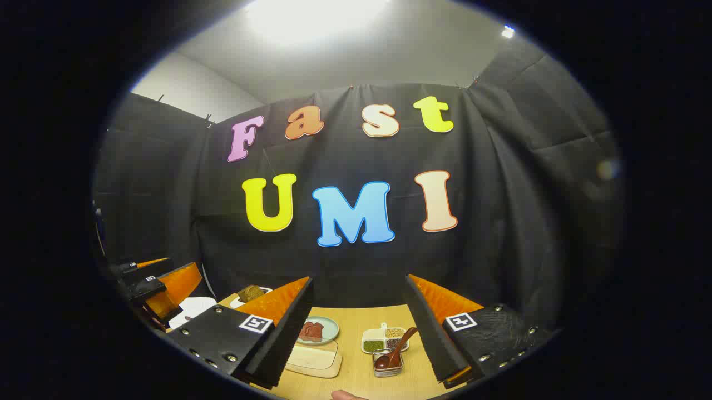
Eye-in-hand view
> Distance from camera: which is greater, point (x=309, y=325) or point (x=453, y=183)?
Point (x=453, y=183)
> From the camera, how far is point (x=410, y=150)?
79.8 cm
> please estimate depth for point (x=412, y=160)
79.0 cm
